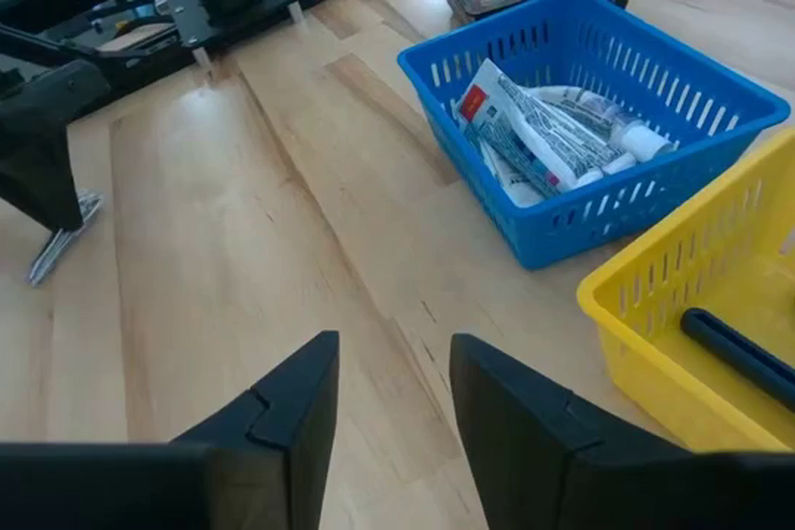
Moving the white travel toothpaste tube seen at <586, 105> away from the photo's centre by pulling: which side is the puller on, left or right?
right

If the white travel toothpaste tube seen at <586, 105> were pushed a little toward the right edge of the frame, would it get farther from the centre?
yes

